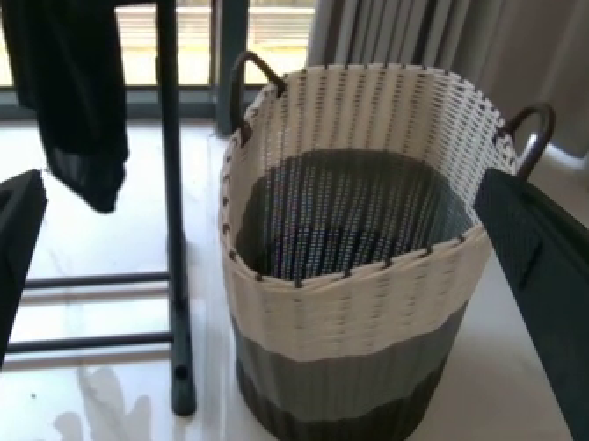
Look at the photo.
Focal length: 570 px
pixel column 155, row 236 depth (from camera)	132.1 centimetres.
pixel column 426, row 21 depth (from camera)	161.6 centimetres.
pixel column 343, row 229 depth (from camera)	121.7 centimetres.
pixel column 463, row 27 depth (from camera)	162.7 centimetres.
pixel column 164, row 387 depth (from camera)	99.3 centimetres.
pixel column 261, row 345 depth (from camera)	82.5 centimetres.
